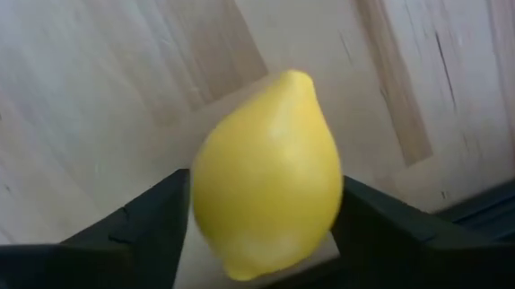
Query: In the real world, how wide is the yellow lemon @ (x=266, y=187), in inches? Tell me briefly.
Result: 1.8 in
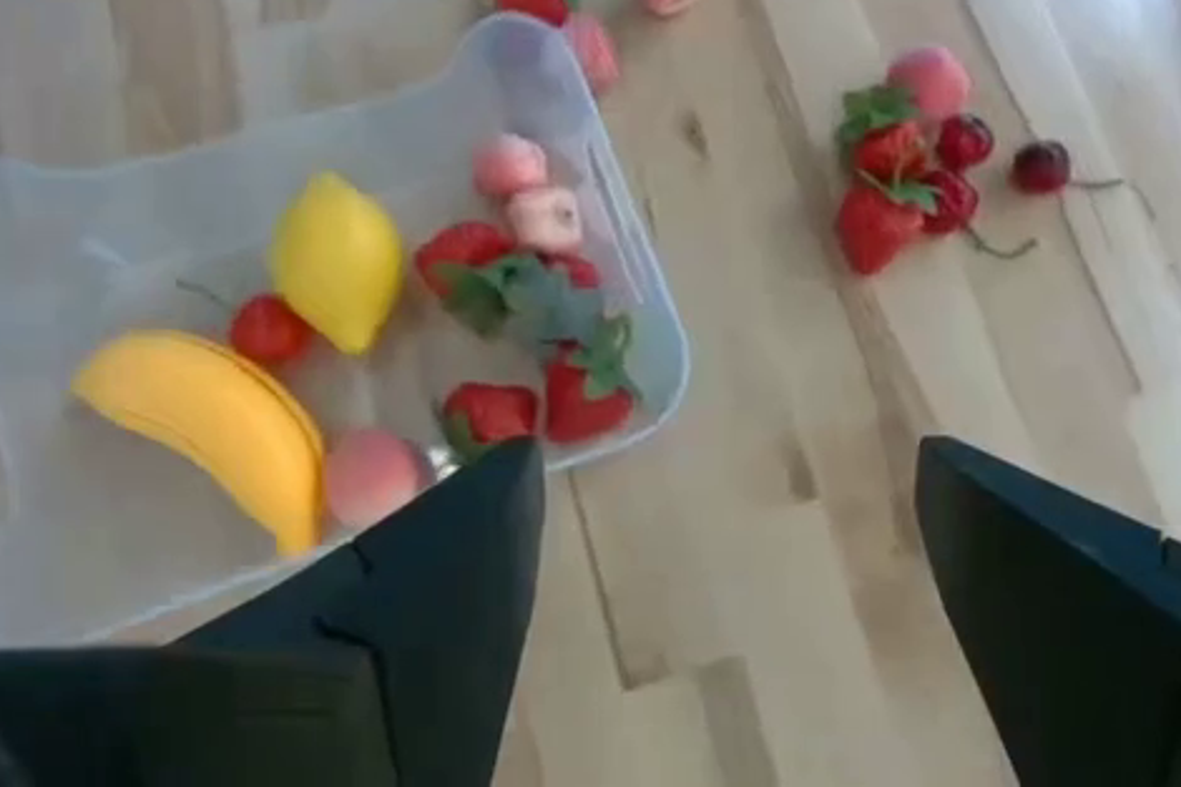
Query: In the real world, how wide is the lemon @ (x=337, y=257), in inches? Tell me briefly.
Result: 1.8 in
